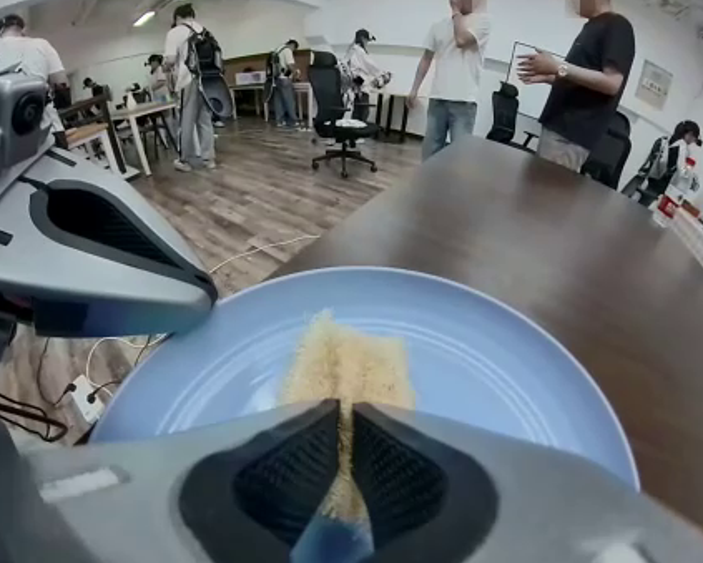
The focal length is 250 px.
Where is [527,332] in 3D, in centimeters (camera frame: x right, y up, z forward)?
(10.6, -3.1, 13.4)

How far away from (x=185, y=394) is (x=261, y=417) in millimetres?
57

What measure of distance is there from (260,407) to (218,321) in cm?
5.2

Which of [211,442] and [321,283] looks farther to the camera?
[321,283]

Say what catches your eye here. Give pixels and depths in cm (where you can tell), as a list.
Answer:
- plate (517, 356): 13.6 cm
- dark table (585, 243)

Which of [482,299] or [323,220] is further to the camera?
[323,220]

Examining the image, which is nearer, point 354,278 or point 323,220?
point 354,278

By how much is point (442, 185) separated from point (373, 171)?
2337 mm

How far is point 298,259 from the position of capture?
218 mm

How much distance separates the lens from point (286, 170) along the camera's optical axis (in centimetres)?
238.5

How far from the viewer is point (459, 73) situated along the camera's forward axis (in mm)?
1282

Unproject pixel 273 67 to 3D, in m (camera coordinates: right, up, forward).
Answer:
(-1.237, 3.479, 3.224)

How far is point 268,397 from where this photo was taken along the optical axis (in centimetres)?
12.4

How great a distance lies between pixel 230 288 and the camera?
120.7 centimetres

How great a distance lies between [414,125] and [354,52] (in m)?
1.44

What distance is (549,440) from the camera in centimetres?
10.5

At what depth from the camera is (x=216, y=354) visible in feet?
0.41

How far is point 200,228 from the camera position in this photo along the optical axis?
61.84 inches
